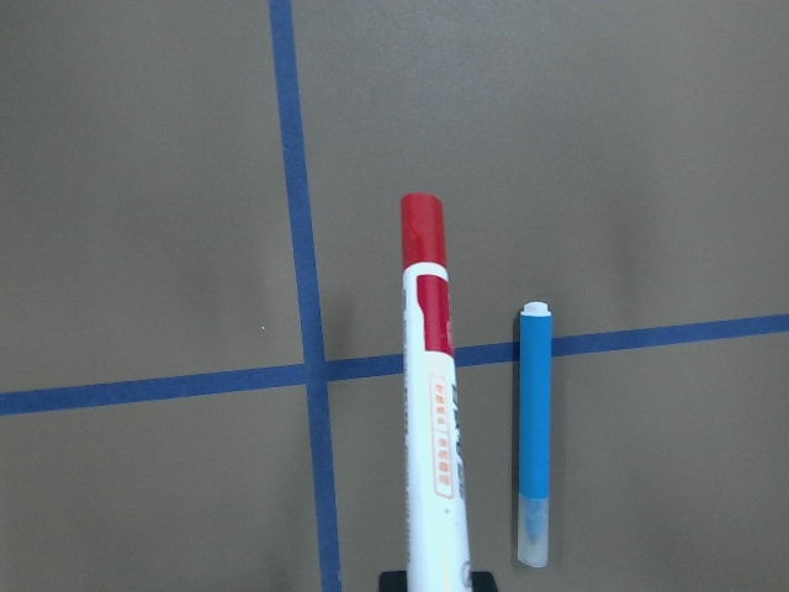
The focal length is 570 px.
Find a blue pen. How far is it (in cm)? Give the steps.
Location: (535, 317)
Endpoints: (533, 566), (536, 302)
Apparent size = √((536 − 533)² + (566 − 302)²) = 264 px
Actual size ≈ 13.5 cm
Distance from the camera = focal length × actual size ÷ apparent size = 570 × 13.5 ÷ 264 = 29.1 cm
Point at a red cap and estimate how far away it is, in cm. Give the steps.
Location: (421, 209)
Endpoints: (402, 231), (443, 229)
Apparent size = √((443 − 402)² + (231 − 229)²) = 41 px
Actual size ≈ 1.3 cm
Distance from the camera = focal length × actual size ÷ apparent size = 570 × 1.3 ÷ 41 = 18.1 cm
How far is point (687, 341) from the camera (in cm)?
31.1
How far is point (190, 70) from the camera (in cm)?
25.8
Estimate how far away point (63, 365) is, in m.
0.256
